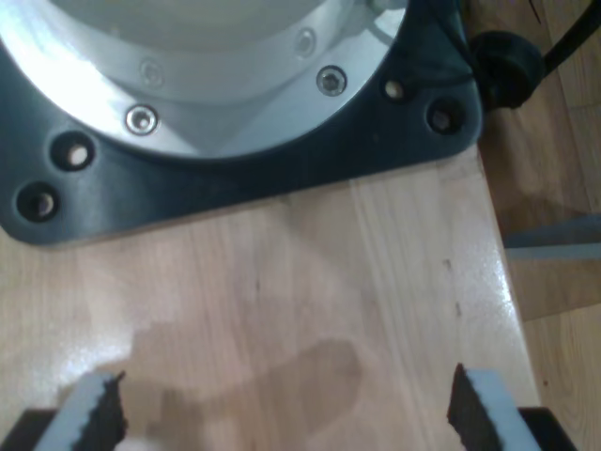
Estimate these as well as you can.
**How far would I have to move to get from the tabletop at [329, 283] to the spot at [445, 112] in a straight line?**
Roughly 64 mm

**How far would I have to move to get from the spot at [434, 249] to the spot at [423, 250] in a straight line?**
Roughly 4 mm

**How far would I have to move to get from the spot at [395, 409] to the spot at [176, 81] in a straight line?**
Roughly 118 mm

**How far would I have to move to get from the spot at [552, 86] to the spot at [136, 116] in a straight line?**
Roughly 1017 mm

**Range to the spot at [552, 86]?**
Roughly 1017 mm

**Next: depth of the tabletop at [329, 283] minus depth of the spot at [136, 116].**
Roughly 24 mm

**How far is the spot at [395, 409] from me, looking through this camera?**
Roughly 176 mm

